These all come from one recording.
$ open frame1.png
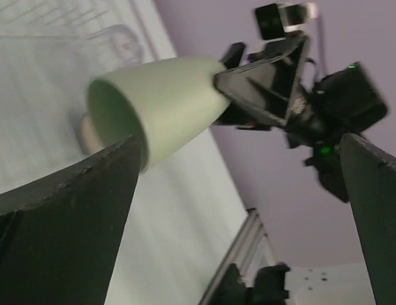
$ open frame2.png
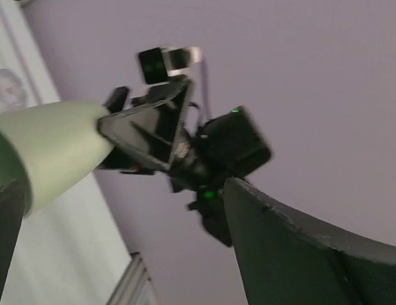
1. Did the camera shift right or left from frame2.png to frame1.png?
Left.
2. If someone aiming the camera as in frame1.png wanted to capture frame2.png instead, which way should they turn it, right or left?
Right.
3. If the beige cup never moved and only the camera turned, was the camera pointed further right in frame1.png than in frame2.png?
No.
